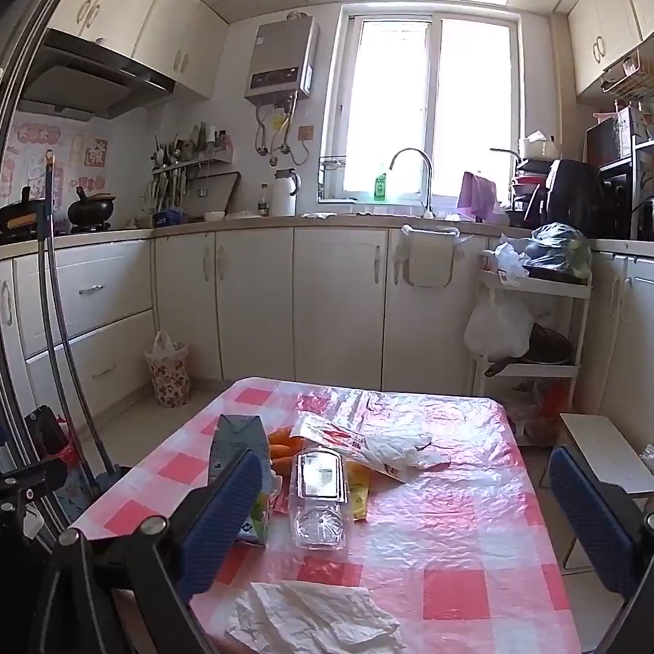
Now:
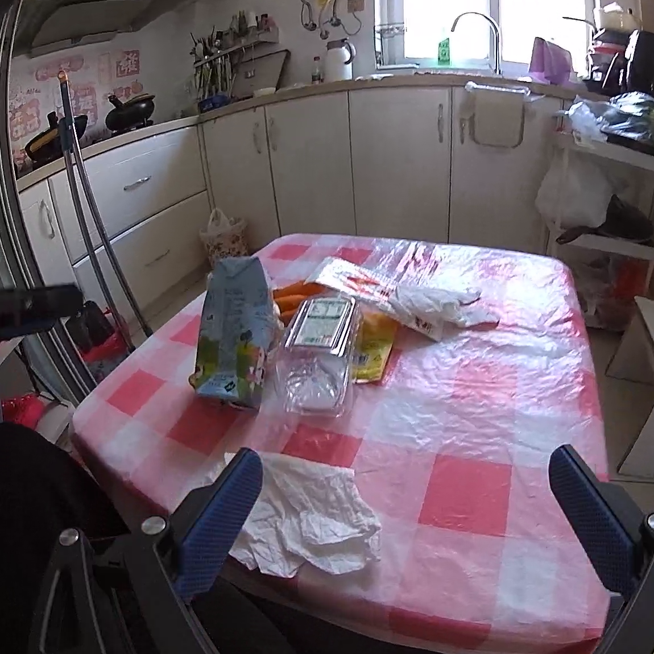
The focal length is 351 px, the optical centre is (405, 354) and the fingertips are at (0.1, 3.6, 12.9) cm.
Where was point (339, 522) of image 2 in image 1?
[365, 627]
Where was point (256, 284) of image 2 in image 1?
[259, 440]
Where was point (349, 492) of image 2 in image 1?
[368, 604]
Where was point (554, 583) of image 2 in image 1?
[537, 641]
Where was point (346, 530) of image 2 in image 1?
[372, 631]
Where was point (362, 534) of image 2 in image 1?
[386, 632]
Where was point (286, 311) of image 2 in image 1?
[274, 460]
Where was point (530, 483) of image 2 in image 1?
[501, 580]
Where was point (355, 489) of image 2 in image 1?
[372, 601]
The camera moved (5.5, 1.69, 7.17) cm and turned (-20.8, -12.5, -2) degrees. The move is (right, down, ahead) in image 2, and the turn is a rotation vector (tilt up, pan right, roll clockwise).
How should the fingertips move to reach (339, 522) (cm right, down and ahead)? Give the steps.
Match in image 1: (365, 627)
Lens distortion: too large to triangulate
Depth ≈ 18.8 cm
Right of the camera ≈ -3.9 cm
Down from the camera ≈ 10.0 cm
From the fingertips = (right, down, depth) - fingertips = (-3.9, 10.0, 18.8) - (0.1, 3.6, 12.9) = (-4.0, 6.4, 5.9) cm
Would closing now pinch that exact spot? no
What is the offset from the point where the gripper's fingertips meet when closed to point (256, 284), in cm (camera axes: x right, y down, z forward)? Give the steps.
Match in image 1: (259, 440)
Lens distortion: large, but it mostly cancels out here
Corrected for the turn = (259, 440) rotated by (20.8, 12.5, 2) degrees = (345, 306)
Parallax in x = 345 - 256 = 89 px
Pixels from centre = 345 - 405 = -60 px
Depth = (focal length × move right - pixels from centre × move ahead) / parallax = (351 × 5.5 - (-60) × 7.17) / 89 = (1930.5 - (-430.2)) / 89 = 2360.7 / 89 = 26.5 cm
Right of the camera ≈ -12.1 cm
Down from the camera ≈ -5.7 cm
From the fingertips = (right, down, depth) - fingertips = (-12.1, -5.7, 26.5) - (0.1, 3.6, 12.9) = (-12.2, -9.3, 13.6) cm
Would closing now pinch that exact spot? no
